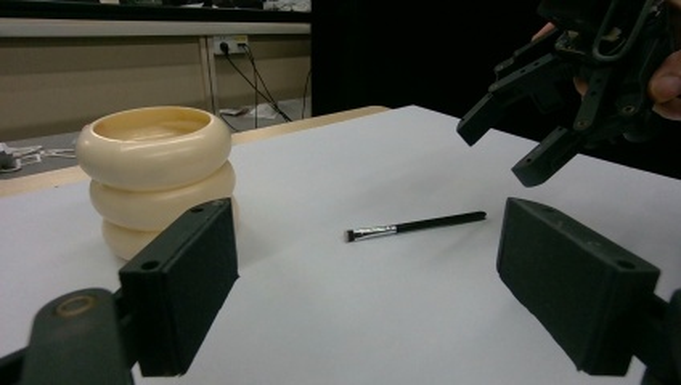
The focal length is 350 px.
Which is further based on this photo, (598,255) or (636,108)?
(636,108)

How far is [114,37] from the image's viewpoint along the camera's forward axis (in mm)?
1358

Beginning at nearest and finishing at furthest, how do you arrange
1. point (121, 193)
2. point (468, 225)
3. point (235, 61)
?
point (121, 193)
point (468, 225)
point (235, 61)

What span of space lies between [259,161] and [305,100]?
5.379 ft

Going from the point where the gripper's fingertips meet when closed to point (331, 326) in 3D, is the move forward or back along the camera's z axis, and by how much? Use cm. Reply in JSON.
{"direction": "forward", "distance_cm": 11.3}

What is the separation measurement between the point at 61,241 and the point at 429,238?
12.32 inches

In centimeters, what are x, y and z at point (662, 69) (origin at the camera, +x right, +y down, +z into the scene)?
(19.0, -7.3, 20.4)

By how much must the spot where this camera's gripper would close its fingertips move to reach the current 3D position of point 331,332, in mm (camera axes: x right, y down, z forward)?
(-15, 82, 109)

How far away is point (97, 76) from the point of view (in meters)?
1.381

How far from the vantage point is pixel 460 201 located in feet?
1.262

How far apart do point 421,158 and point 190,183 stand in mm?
327

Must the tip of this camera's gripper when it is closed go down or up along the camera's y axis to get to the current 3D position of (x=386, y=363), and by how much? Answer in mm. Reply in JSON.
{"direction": "down", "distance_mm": 93}

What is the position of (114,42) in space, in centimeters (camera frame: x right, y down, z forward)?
(-89.0, -59.6, 136.5)

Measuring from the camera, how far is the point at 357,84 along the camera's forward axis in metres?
1.467

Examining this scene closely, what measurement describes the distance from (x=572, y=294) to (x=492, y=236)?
0.272 meters

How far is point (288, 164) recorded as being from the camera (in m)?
0.441

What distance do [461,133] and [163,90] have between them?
159.7 cm

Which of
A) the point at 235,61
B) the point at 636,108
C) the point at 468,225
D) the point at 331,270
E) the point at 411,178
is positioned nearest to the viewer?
the point at 636,108

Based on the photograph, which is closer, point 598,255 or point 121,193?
point 598,255

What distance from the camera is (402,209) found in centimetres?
36.1

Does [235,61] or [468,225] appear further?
[235,61]

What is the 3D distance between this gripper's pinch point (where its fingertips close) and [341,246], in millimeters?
192

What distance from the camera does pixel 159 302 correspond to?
6.1 centimetres

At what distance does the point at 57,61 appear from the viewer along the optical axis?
1.288 metres

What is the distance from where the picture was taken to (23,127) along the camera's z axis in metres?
1.310

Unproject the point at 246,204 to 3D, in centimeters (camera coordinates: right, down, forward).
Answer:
(-9.4, 1.1, 35.1)

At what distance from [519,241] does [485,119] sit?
0.745ft
